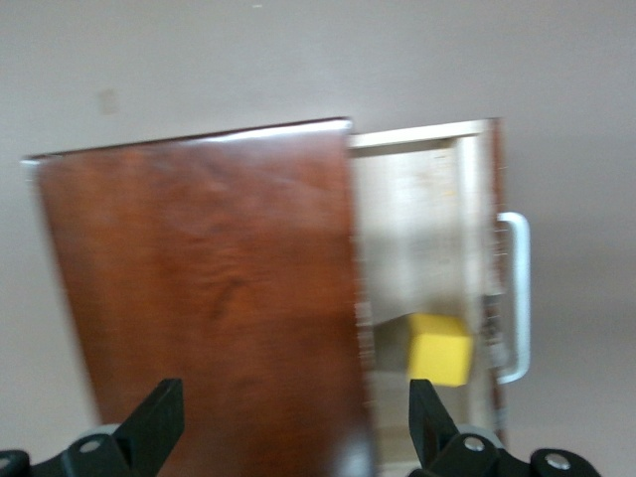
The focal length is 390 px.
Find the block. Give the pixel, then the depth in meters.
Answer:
(439, 348), 0.325 meters

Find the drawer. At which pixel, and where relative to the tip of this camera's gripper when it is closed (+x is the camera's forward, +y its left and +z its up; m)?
(417, 218), offset (0.196, -0.101, 0.085)

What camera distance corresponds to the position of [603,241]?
1.529 ft

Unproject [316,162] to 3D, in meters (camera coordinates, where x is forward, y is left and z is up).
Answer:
(0.281, 0.003, 0.058)

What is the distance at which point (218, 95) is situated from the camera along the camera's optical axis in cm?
47.9

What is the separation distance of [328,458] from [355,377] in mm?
86

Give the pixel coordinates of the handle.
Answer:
(517,298)

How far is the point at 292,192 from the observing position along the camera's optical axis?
0.943 ft

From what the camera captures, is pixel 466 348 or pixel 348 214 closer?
pixel 348 214

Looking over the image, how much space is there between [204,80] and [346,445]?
0.44 meters

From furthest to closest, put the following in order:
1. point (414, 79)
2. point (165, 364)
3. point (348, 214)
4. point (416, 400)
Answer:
1. point (414, 79)
2. point (165, 364)
3. point (348, 214)
4. point (416, 400)

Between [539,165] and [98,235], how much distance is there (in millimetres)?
471

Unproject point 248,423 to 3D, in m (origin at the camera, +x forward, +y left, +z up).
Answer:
(0.337, 0.064, -0.159)

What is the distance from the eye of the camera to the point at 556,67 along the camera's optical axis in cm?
42.9

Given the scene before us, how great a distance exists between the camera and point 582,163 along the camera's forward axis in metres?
0.45

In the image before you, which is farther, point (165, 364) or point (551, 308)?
point (551, 308)

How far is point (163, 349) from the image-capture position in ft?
1.08

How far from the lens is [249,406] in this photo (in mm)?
333

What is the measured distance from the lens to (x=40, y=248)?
1.826ft

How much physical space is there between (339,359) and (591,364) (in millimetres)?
396
